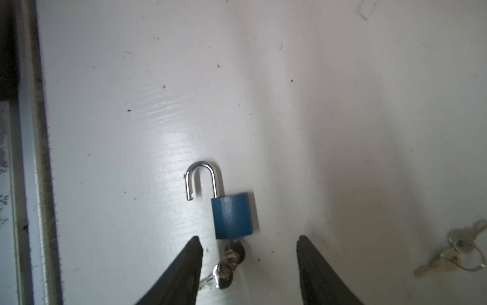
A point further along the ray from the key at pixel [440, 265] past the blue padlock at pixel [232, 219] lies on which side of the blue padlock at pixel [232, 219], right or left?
Left.
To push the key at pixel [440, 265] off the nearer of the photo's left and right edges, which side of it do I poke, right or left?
Left.
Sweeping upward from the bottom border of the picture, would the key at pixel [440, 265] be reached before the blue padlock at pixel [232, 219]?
Yes.
